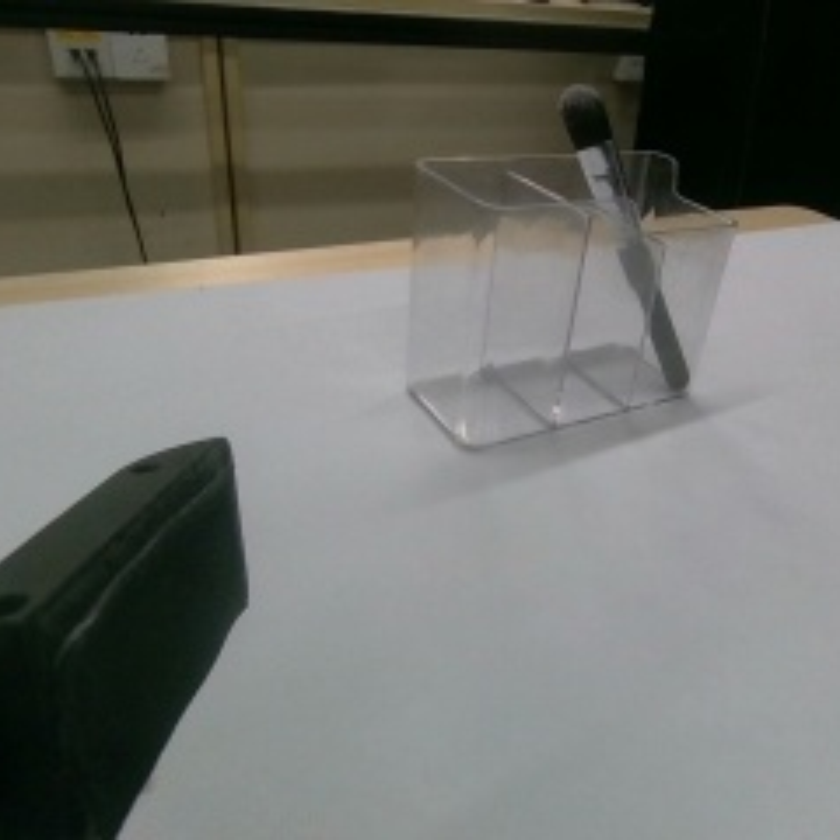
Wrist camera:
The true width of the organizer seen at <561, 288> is 13 cm.
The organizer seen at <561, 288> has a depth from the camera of 28 cm.
